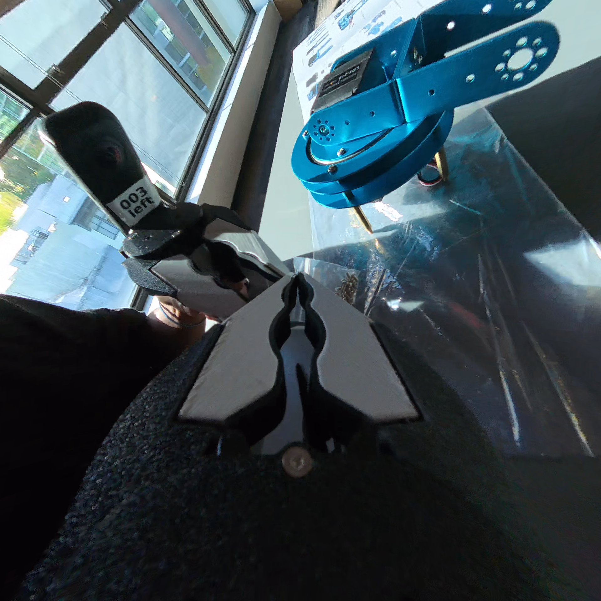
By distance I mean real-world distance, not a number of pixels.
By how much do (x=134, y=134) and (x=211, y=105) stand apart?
1.02 m

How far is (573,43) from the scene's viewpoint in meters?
0.19

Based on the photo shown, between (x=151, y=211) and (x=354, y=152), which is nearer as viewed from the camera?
(x=354, y=152)

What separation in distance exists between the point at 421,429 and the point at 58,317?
40.1 cm

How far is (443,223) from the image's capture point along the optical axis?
0.641 feet

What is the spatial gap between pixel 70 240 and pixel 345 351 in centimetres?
209.9

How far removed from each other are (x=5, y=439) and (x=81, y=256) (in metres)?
1.84

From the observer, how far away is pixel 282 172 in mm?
380

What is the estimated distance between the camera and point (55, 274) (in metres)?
1.48

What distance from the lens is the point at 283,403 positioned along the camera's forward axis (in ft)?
0.25

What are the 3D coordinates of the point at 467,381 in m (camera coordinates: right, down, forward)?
(0.097, 0.047, 0.147)

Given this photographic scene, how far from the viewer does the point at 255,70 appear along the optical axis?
280.4 cm

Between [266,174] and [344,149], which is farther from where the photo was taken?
[266,174]

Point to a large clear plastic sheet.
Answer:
(455, 309)

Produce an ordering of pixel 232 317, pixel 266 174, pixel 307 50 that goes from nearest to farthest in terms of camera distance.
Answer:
pixel 232 317, pixel 307 50, pixel 266 174

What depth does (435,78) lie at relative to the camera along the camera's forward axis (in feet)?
0.43

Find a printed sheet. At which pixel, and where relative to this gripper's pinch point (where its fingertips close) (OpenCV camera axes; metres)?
(325, 42), offset (0.046, -0.448, 0.301)

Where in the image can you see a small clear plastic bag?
[328,269]

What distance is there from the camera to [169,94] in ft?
7.20

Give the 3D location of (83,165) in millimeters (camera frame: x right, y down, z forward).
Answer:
(-141, -88, 164)
